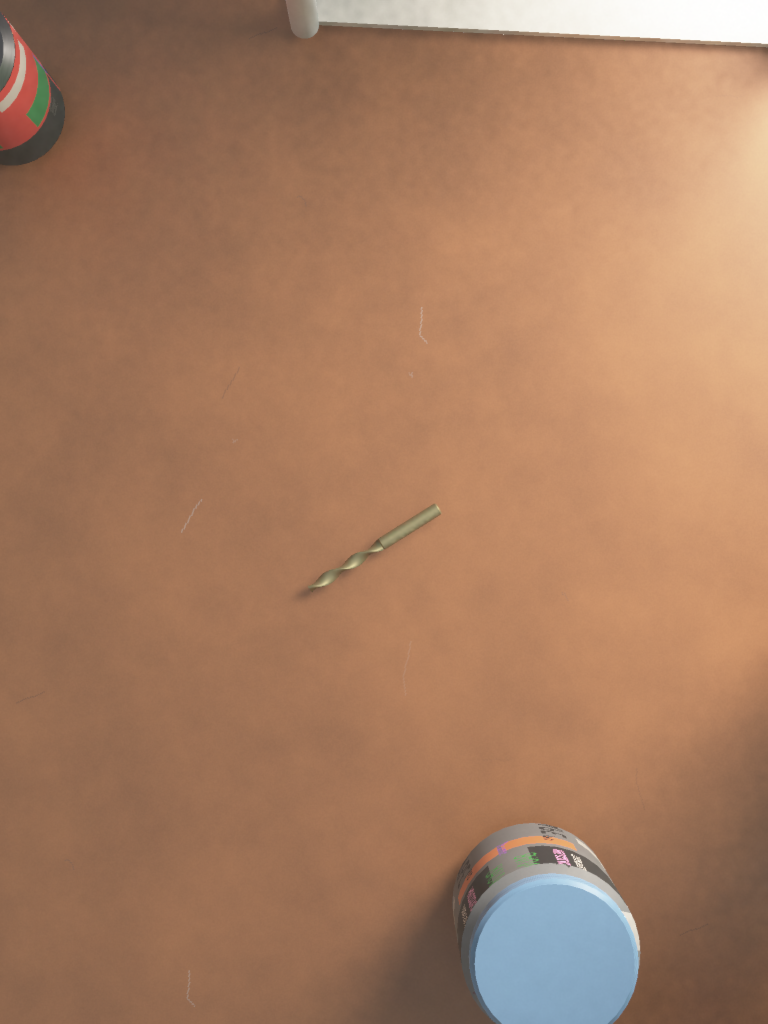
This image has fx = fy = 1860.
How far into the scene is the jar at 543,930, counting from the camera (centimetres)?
From the viewpoint of this photo, the jar at 543,930 is 80.5 centimetres away.

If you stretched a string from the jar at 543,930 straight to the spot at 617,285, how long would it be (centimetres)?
From the jar at 543,930 to the spot at 617,285 it is 32.5 centimetres.

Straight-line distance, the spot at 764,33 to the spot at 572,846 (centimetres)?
The real-world distance between the spot at 764,33 and the spot at 572,846 is approximately 41.1 centimetres.

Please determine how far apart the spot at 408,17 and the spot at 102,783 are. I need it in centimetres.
The estimated distance from the spot at 102,783 to the spot at 408,17 is 41.1 centimetres.

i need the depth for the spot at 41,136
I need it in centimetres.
Along the camera's viewing axis, the spot at 41,136 is 90.0 centimetres out.

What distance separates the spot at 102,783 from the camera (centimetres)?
In camera coordinates, the spot at 102,783 has a depth of 93.4 centimetres.

